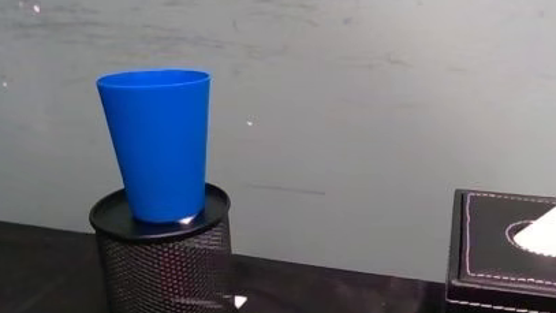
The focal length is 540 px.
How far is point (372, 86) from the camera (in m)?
0.661
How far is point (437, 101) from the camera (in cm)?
64.6
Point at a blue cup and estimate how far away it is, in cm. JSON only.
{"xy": [156, 108], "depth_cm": 28.0}
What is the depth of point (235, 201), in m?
0.777
